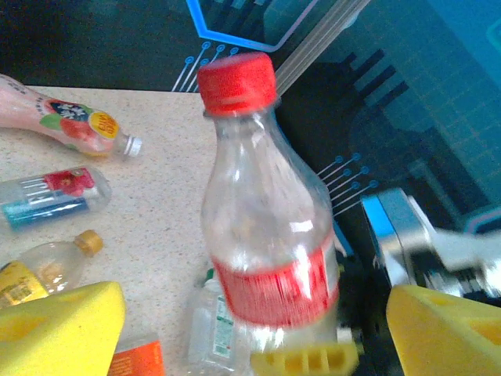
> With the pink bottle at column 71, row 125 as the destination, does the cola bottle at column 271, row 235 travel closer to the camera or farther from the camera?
farther
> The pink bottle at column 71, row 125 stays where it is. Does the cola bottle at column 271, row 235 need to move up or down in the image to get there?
up
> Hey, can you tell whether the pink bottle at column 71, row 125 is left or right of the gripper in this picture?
left
